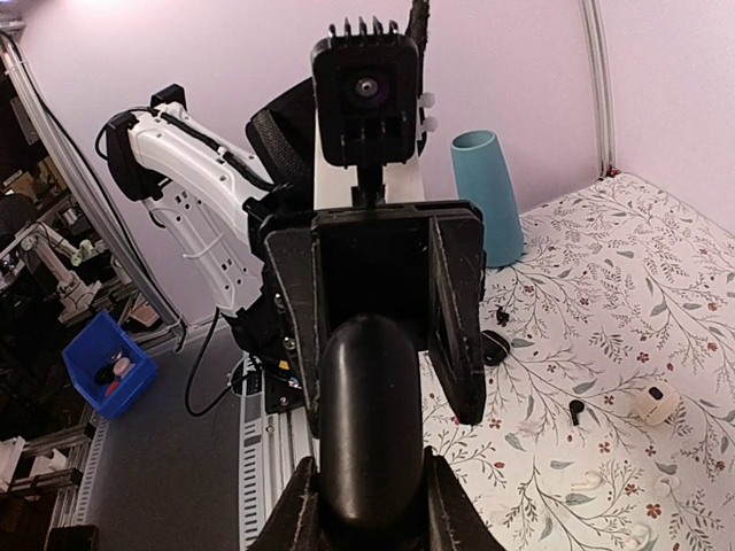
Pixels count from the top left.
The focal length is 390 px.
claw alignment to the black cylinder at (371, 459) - 1 mm to the left and 23 mm up
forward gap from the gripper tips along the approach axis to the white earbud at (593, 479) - 135 mm
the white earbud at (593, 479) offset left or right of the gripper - 229 mm to the right
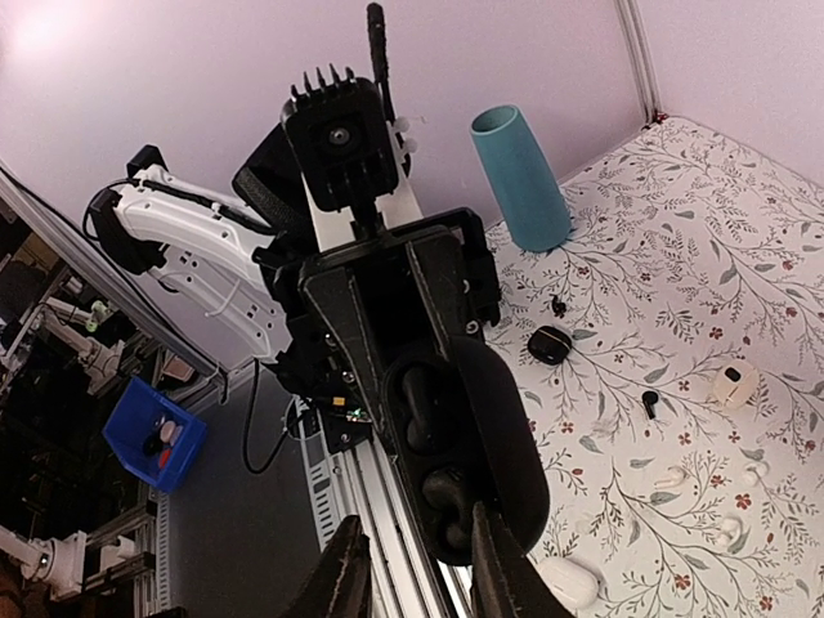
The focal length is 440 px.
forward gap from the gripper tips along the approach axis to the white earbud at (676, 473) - 191 mm
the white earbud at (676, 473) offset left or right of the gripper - 258 mm to the right
